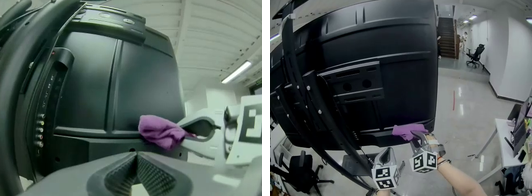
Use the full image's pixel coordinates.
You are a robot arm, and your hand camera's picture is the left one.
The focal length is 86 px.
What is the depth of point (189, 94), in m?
3.638
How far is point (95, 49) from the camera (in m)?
0.214
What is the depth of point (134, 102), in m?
0.221
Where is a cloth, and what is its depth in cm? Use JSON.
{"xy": [160, 130], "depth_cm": 16.4}
